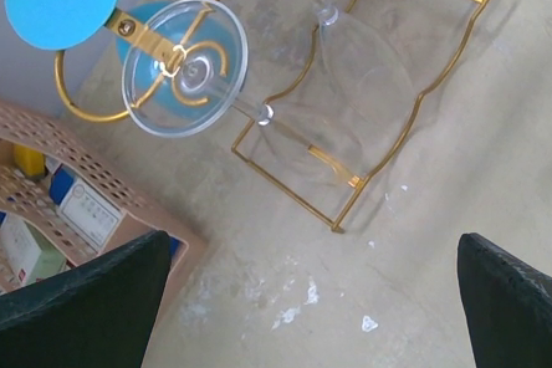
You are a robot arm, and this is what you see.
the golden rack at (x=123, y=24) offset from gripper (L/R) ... 10.6 cm left
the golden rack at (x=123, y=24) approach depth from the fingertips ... 14.6 cm
